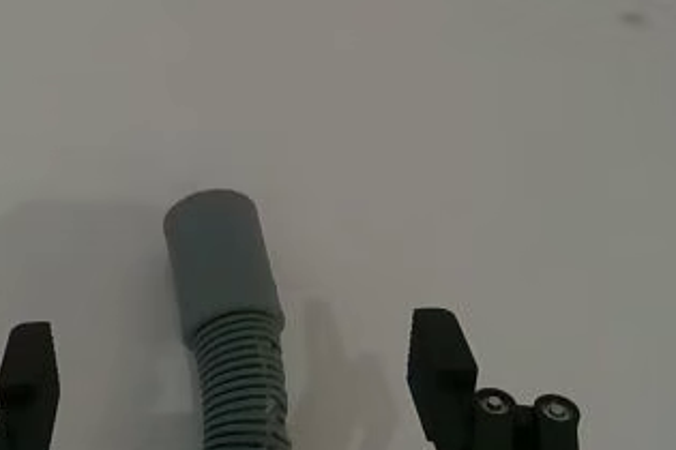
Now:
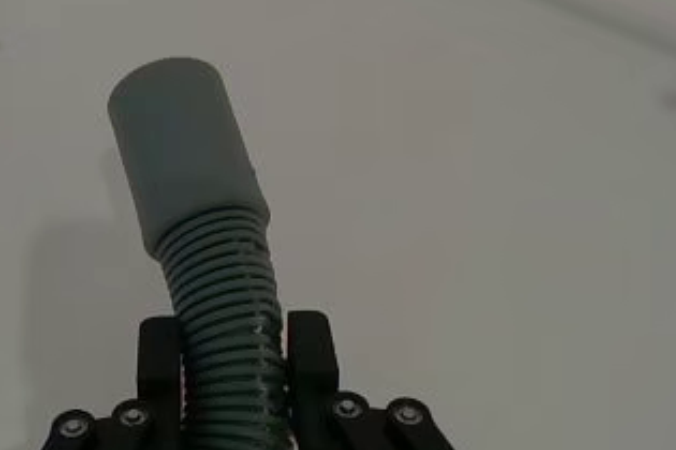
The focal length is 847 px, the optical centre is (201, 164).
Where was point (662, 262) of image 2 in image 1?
[657, 182]
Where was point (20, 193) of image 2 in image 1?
out of view
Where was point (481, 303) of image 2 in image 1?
[484, 248]
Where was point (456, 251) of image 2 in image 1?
[451, 199]
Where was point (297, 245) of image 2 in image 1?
[289, 215]
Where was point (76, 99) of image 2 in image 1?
[37, 93]
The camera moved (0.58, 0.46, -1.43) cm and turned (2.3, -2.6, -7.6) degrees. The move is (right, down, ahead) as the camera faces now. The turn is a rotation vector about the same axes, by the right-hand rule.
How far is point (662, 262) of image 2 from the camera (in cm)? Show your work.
Match in image 1: (657, 182)
Lens distortion: small
Corrected for the turn = (657, 182) rotated by (-2.3, 2.6, 7.6) degrees = (700, 281)
Shift in x = 700 - 662 = 38 px
Pixels from centre = 700 - 201 = 499 px
Depth = (focal length * move right - pixels from centre * move ahead) / shift = (847 * 0.58 - 499 * (-1.43)) / 38 = (491.26 - (-713.57)) / 38 = 1204.83 / 38 = 31.7 cm
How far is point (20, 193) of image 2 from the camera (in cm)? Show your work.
Match in image 1: out of view, so can't triangulate
Estimated depth ~ 29.7 cm
